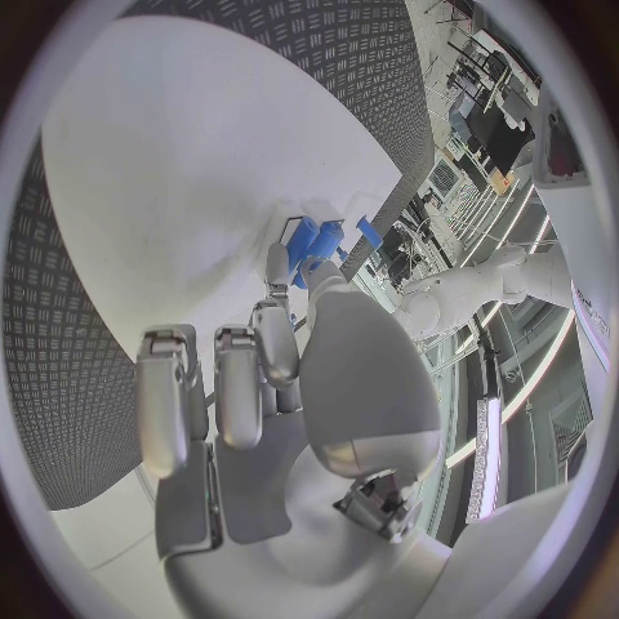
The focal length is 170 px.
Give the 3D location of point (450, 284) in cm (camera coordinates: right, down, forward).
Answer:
(33.3, -4.4, 30.8)

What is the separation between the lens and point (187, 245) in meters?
0.076

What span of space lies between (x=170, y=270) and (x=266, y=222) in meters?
0.065

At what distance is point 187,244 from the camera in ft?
0.249

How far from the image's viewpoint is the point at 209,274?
10.3 cm

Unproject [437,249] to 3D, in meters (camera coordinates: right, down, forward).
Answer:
(0.612, -0.216, 0.633)

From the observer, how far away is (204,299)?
116 mm

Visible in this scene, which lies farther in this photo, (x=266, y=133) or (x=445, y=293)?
(x=445, y=293)

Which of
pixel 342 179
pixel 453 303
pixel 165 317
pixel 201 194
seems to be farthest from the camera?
pixel 453 303

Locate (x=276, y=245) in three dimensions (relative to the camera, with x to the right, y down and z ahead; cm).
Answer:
(-1.8, -3.5, 11.5)

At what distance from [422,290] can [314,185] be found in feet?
1.125

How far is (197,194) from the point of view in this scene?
0.063 metres

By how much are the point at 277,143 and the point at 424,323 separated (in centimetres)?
37.5

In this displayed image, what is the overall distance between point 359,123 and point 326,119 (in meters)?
0.039

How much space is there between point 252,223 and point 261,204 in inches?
0.46

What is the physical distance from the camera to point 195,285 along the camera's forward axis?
0.100 meters

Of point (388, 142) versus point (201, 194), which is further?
point (388, 142)

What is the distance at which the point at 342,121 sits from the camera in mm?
88

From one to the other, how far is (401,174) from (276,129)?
298 mm

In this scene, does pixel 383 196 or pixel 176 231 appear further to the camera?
pixel 383 196

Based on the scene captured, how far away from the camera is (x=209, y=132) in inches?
1.90

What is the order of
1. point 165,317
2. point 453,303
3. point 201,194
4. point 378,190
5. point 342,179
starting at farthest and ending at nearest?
point 453,303 > point 378,190 > point 342,179 > point 165,317 > point 201,194

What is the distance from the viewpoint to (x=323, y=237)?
5.40 inches
